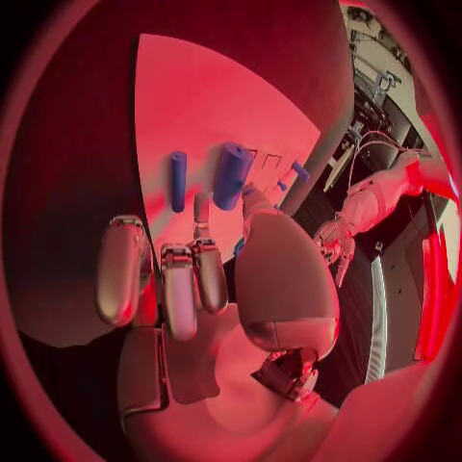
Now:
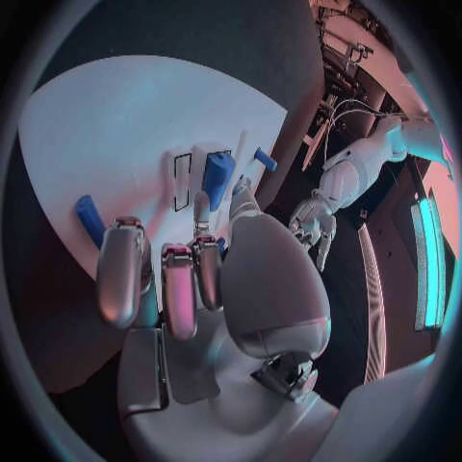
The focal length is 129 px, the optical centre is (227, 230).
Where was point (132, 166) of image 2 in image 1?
[211, 145]
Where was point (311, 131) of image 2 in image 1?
[336, 154]
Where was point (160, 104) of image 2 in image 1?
[241, 106]
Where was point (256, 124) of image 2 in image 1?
[296, 140]
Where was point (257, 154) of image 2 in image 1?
[294, 165]
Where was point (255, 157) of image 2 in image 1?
[292, 167]
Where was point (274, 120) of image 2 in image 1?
[309, 139]
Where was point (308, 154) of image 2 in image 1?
[331, 175]
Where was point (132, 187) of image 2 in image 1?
[206, 162]
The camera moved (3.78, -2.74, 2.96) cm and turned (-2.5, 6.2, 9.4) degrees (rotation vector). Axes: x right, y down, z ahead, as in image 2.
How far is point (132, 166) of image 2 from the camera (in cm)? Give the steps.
Same point in image 1: (211, 145)
Lens distortion: too large to triangulate
Estimated depth ≈ 8.3 cm
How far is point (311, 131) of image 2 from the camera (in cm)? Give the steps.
Same point in image 1: (336, 154)
Lens distortion: too large to triangulate
Estimated depth ≈ 112.9 cm
